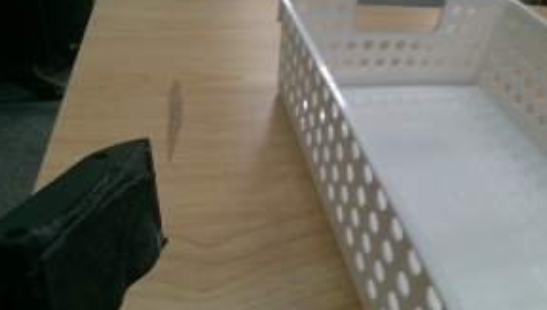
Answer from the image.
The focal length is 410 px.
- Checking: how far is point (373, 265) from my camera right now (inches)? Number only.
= 7.0
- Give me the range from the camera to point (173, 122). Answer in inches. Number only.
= 11.5
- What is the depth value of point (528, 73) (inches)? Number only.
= 12.2
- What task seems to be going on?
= The gripper seems to be working near a basket on a table, but the exact task isn't clear.
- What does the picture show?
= A white plastic basket with holes in its sides sits on a light wood-look tabletop, with part of a dark gripper at the left.
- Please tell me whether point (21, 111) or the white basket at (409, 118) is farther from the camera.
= point (21, 111)
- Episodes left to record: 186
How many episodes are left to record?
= There are 186 episodes left to record.
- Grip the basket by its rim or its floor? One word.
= Rim
